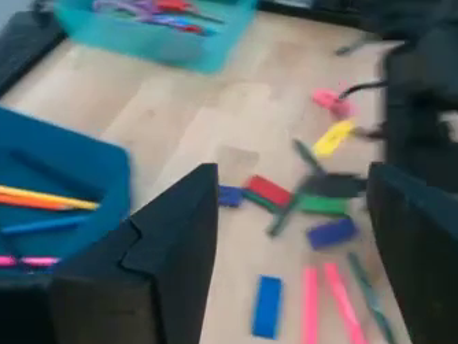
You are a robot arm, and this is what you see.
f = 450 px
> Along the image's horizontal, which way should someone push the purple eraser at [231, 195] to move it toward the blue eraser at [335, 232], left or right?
Right.
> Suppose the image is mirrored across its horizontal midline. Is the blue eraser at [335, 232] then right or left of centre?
Right.
